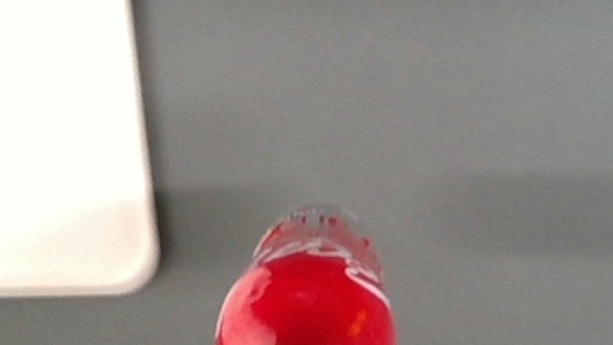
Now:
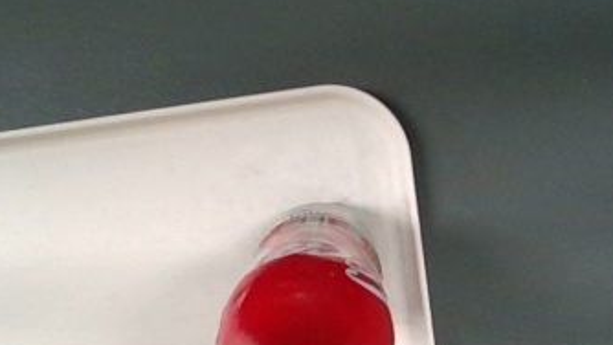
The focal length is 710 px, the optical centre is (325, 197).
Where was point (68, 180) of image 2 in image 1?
out of view
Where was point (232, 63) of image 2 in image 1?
out of view
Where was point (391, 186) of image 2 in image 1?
out of view
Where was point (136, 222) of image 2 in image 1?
out of view
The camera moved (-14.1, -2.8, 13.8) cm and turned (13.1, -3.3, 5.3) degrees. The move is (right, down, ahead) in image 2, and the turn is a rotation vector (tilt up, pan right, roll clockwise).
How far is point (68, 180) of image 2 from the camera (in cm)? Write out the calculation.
Same point in image 1: out of view, so can't triangulate
Estimated depth ~ 32.0 cm
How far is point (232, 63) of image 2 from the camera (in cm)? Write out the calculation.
Same point in image 1: out of view, so can't triangulate
Estimated depth ~ 31.4 cm
